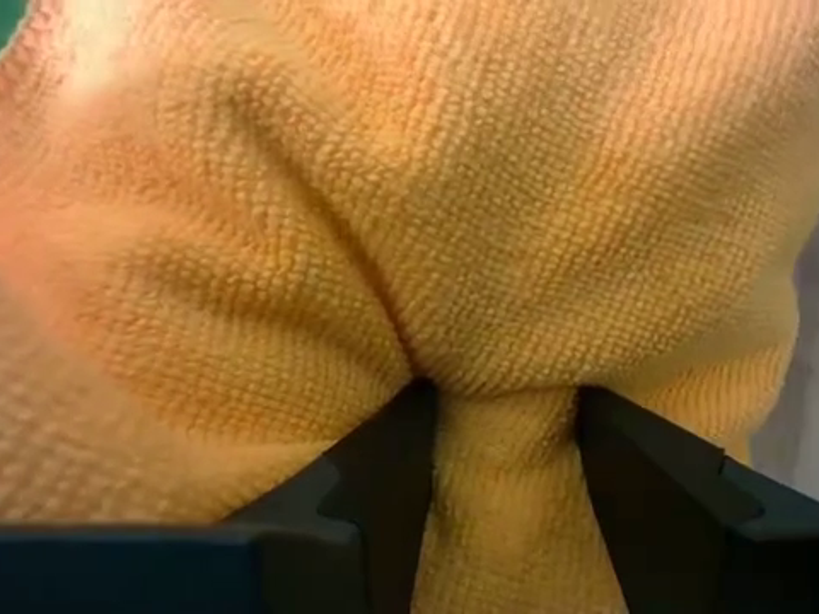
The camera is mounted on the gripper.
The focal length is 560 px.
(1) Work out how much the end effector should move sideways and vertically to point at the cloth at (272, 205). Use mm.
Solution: left 38, up 42
